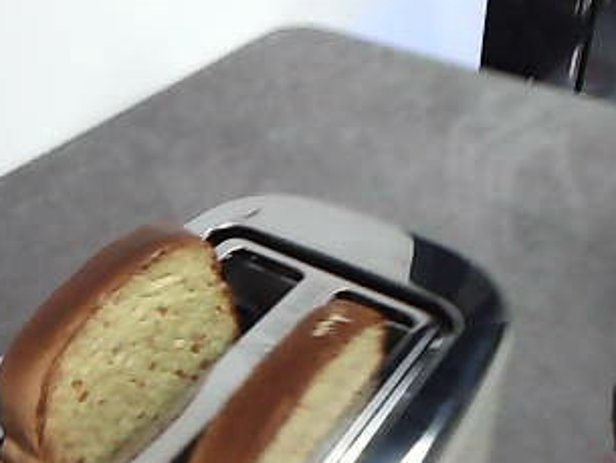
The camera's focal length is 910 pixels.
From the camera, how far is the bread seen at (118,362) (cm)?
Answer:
Depth: 32.6 centimeters.
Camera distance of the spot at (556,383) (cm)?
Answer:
I'd say 59.7 centimeters.
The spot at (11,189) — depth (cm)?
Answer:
It's 78.8 centimeters away.
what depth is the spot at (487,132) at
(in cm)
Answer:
Somewhere near 88.0 centimeters.
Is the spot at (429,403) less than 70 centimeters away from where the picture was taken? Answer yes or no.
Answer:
yes
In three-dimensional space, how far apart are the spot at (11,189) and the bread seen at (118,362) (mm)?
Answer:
It's about 505 millimeters.
